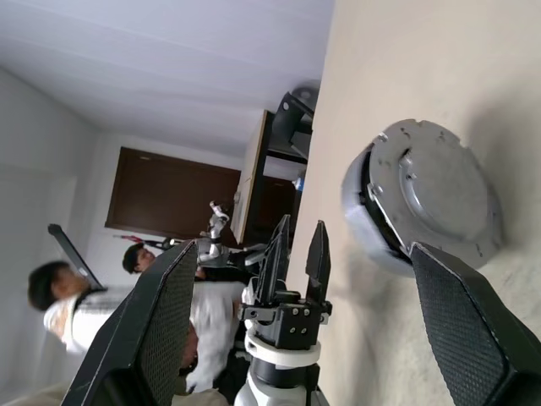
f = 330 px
The direct distance between the lid at pixel (439, 194) and the surface at (473, 234) works out to 1.2 inches.
The surface at (411, 156) lies at a distance from the surface at (515, 322) of about 4.8 inches.
From where the picture was taken, the lid at pixel (439, 194) is about 6.7 inches away.
Of the surface at (533, 238) and the surface at (515, 322), the one in front from the camera's view is the surface at (515, 322).
Measured in 3D, the distance from the surface at (490, 226) to the surface at (533, 238) is 0.8 inches.
The surface at (461, 205) and the surface at (301, 350) sit about 6.5 inches from each other.
The camera is separated from the surface at (411, 156) by 6.9 inches.
